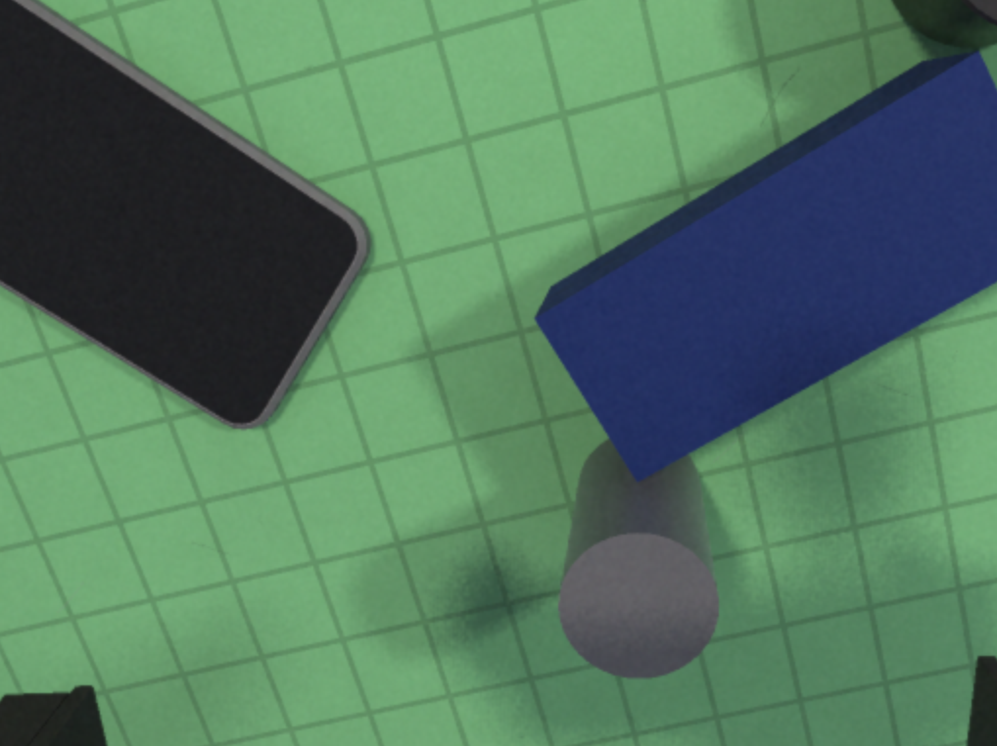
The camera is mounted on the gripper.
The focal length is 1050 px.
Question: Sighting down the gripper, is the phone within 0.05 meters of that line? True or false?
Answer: false

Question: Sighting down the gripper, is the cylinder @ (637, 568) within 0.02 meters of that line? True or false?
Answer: false

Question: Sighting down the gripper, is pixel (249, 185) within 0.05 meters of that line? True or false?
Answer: false

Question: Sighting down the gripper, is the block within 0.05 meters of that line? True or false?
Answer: false

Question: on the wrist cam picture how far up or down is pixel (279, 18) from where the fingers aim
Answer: up 0.085 meters

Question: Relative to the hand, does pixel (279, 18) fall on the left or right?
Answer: left

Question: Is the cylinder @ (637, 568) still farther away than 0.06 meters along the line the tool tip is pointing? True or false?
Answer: true

